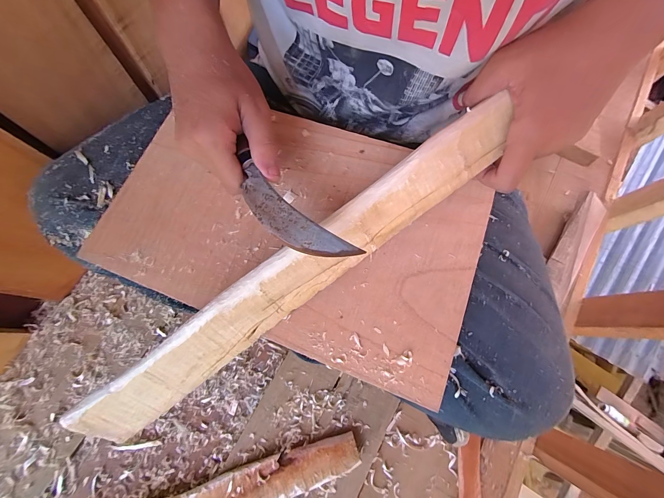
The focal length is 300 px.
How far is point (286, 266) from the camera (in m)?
0.214
